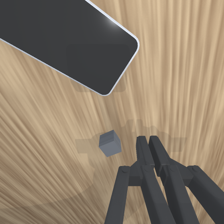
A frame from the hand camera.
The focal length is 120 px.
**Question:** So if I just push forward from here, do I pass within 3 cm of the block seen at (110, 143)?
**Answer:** no

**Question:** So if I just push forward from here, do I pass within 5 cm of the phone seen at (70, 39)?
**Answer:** no

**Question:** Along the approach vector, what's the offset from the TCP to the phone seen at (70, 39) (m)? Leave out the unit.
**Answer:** 0.047

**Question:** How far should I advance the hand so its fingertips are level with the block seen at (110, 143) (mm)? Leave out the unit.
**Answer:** 31

